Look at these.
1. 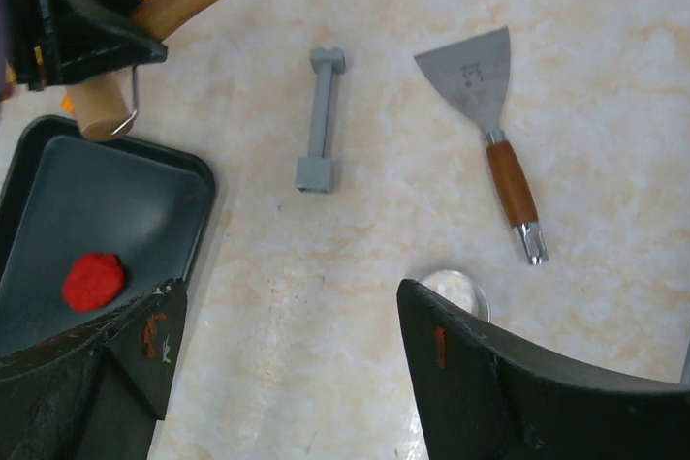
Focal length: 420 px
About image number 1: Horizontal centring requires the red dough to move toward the right.
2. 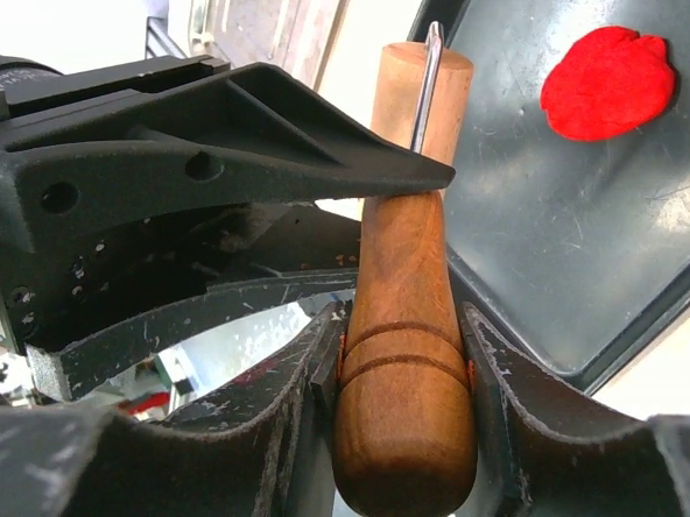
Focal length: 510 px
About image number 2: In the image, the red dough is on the right.
